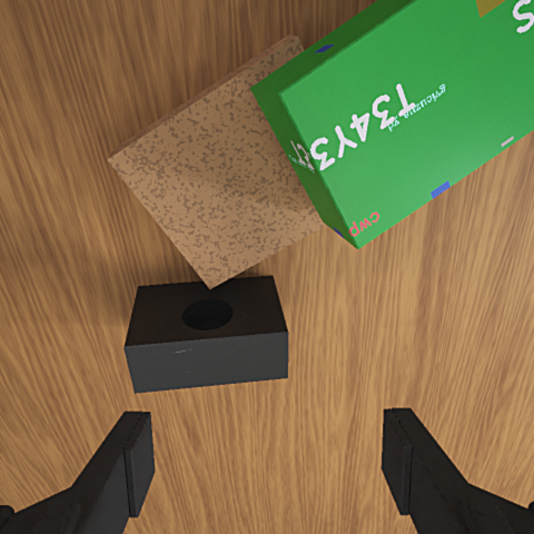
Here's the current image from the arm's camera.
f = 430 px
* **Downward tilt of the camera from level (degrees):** 58
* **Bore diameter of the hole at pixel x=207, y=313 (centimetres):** 2.1
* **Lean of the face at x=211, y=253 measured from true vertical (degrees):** 90
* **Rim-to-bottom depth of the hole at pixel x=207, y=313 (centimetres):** 1.2
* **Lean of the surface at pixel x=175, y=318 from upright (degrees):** 0
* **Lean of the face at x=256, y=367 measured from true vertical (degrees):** 90
